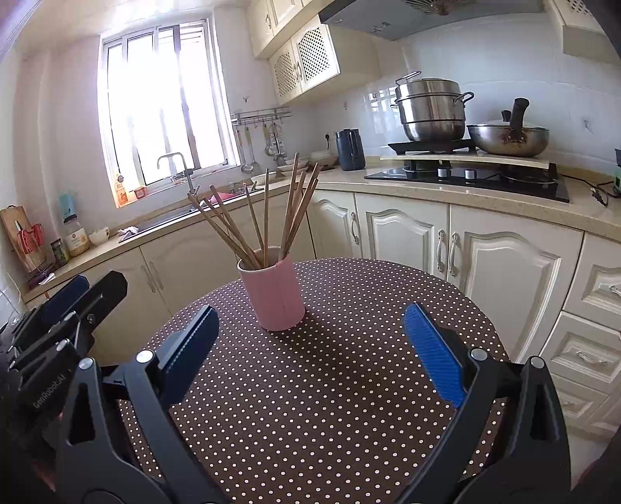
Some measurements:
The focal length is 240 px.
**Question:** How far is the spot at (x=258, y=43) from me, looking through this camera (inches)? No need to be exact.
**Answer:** Around 52 in.

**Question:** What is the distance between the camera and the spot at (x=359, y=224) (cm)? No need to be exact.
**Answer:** It's 99 cm away.

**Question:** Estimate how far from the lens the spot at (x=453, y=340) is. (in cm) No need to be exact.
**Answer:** 8 cm.

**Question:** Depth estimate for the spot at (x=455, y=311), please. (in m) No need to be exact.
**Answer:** It's roughly 0.30 m from the lens.

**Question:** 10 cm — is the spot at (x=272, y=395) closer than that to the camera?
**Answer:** No

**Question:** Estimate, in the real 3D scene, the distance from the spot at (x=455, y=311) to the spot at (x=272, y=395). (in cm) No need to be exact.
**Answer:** Around 29 cm, point to point.

